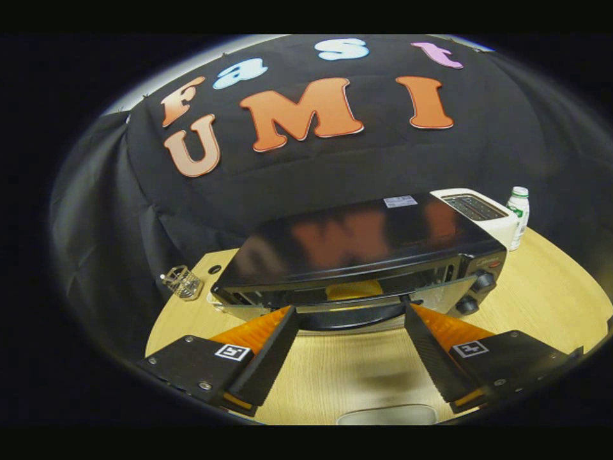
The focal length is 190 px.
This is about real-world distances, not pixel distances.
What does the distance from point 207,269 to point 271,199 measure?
350 mm

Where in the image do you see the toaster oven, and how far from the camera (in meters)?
[358, 249], 0.173 meters

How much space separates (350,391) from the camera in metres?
0.143

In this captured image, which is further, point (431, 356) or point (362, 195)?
point (362, 195)

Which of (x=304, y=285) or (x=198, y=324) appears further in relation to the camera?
(x=198, y=324)

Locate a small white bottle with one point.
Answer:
[522, 214]

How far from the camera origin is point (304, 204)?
0.652 m

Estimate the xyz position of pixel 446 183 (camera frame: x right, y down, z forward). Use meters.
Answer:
(0.516, -0.204, 0.472)

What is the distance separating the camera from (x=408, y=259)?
5.36 inches

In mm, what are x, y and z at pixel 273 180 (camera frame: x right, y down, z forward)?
(-119, -183, 633)

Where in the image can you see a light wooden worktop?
(550, 287)

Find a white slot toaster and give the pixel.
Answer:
(479, 211)

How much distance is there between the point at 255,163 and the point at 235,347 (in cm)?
64.5

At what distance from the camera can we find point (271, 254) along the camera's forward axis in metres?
0.220

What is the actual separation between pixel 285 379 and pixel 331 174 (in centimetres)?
57.7

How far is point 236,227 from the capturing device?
2.489 feet

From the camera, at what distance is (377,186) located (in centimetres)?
56.1

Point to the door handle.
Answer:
(352, 316)

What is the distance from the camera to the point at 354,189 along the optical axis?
23.06 inches

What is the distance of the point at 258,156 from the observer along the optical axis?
0.595 meters

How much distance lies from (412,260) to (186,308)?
20.94 inches

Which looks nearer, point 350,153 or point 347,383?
point 347,383
